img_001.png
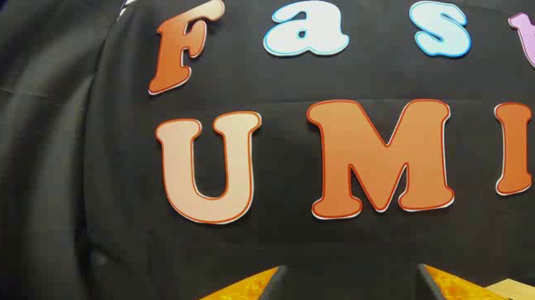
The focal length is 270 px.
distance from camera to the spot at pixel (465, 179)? around 518 millimetres
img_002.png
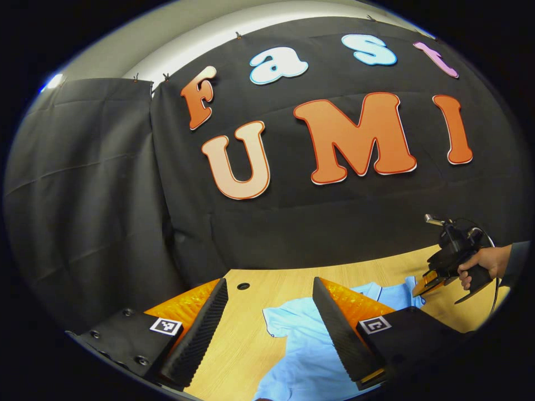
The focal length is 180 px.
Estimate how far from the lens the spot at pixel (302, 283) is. around 582 millimetres
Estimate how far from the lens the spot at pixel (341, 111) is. around 454 millimetres
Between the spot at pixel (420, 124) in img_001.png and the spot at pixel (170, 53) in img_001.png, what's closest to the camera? the spot at pixel (420, 124) in img_001.png
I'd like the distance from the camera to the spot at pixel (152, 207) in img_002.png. around 769 millimetres
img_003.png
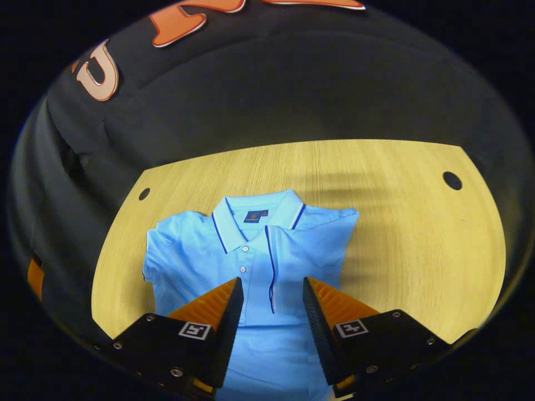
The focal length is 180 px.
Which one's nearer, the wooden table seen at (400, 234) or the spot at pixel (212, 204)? the wooden table seen at (400, 234)
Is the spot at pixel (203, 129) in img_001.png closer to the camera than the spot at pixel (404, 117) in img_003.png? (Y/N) N
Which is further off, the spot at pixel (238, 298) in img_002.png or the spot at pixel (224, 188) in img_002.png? the spot at pixel (224, 188) in img_002.png
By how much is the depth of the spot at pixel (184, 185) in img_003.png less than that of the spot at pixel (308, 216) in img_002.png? 202 millimetres
